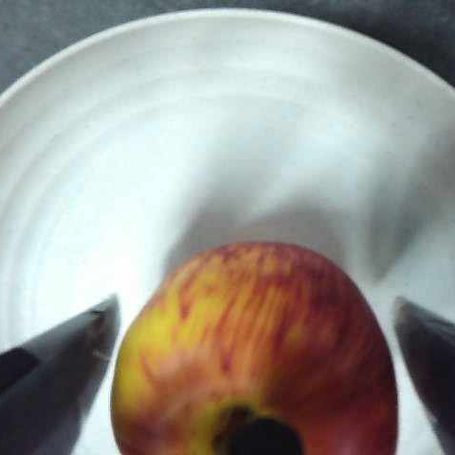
Is the apple within a radius of 2 centimetres around the gripper fingertips? -> no
